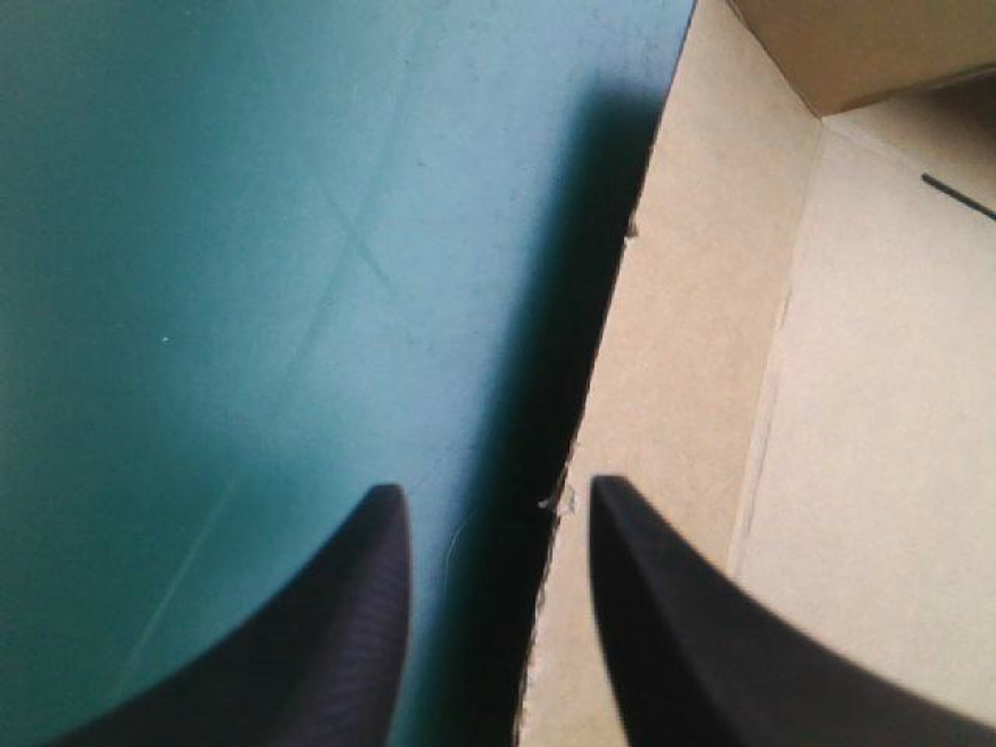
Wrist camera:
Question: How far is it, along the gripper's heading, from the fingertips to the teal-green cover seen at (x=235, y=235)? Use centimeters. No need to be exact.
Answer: About 12 centimeters

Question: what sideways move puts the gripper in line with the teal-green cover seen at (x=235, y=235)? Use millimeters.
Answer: Left 76 millimeters

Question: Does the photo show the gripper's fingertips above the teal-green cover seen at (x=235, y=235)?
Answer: No

